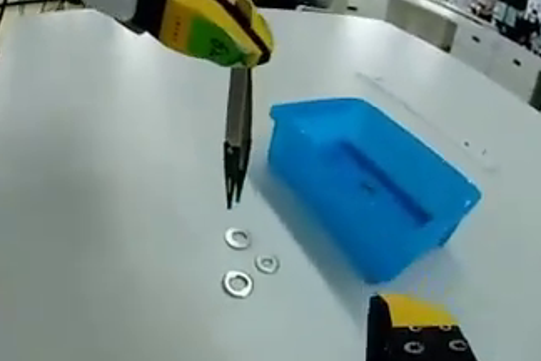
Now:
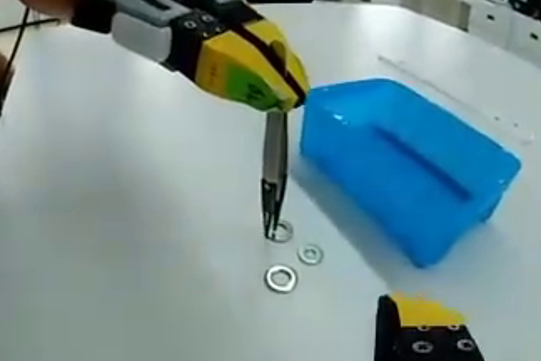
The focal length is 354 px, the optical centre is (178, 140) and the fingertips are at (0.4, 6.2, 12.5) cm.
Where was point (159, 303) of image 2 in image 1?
[122, 298]
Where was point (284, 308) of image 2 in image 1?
[240, 314]
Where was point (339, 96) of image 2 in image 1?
[311, 113]
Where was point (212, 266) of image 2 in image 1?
[174, 267]
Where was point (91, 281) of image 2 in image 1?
[60, 272]
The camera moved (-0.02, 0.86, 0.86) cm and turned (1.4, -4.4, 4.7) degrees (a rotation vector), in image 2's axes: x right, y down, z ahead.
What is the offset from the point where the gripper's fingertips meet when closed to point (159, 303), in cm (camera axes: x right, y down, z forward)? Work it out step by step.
Match in image 1: (122, 298)
Lens distortion: too large to triangulate
Depth ≈ 17.5 cm
Right of the camera ≈ -1.0 cm
Down from the camera ≈ 8.7 cm
From the fingertips = (right, down, depth) − fingertips = (-1.0, 8.7, 17.5) − (0.4, 6.2, 12.5) = (-1.4, 2.5, 5.0) cm
Is that point where the fingertips would close? no
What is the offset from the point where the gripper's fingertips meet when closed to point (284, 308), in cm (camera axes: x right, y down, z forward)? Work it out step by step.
Match in image 1: (240, 314)
Lens distortion: too large to triangulate
Depth ≈ 16.7 cm
Right of the camera ≈ 5.6 cm
Down from the camera ≈ 8.9 cm
From the fingertips = (right, down, depth) − fingertips = (5.6, 8.9, 16.7) − (0.4, 6.2, 12.5) = (5.2, 2.7, 4.2) cm
Is that point where the fingertips would close? no
